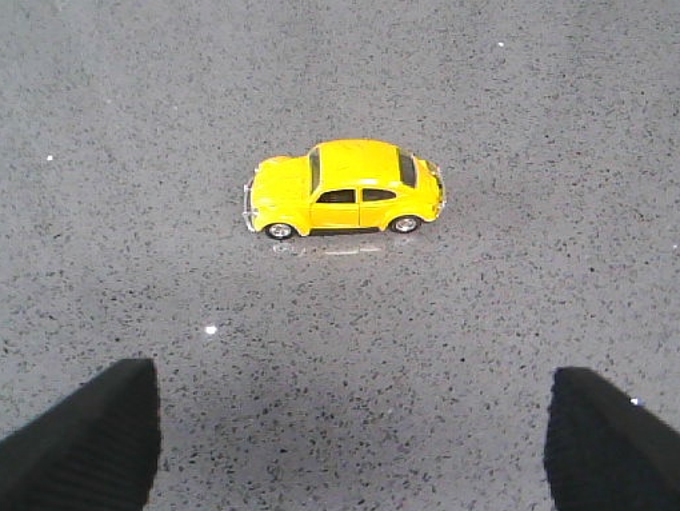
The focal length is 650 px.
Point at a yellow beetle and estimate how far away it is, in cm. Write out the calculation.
Position in the image: (350, 183)
Edges: (246, 193), (441, 182)
Apparent span = sqrt((441 - 246)^2 + (193 - 182)^2) = 195 px
Physical span: about 10.9 cm
Depth = focal length * physical span / apparent span = 650 * 10.9 / 195 = 36.3 cm
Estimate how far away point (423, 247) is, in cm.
36.2
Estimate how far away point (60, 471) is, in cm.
8.1
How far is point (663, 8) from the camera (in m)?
0.481
